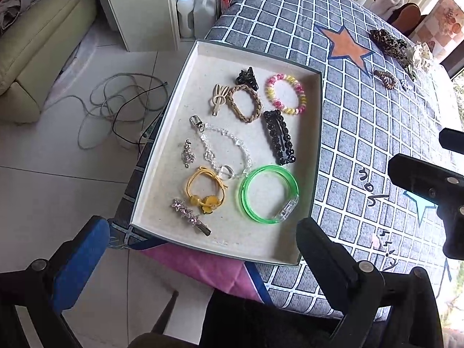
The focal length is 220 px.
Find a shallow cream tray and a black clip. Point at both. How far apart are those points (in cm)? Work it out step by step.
Shallow cream tray: pixel (162, 192), depth ≈ 30.0 cm
Black clip: pixel (278, 142), depth ≈ 30.6 cm
Difference in the image plane ≈ 17.7 cm
Depth difference = 30.6 - 30.0 = 0.6 cm
Straight-line distance = sqrt(difference in the image plane^2 + depth difference^2) = sqrt(17.7^2 + 0.6^2) = 17.7 cm
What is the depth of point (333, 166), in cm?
30.3
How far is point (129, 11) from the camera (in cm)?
81.0
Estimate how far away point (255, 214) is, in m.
0.285
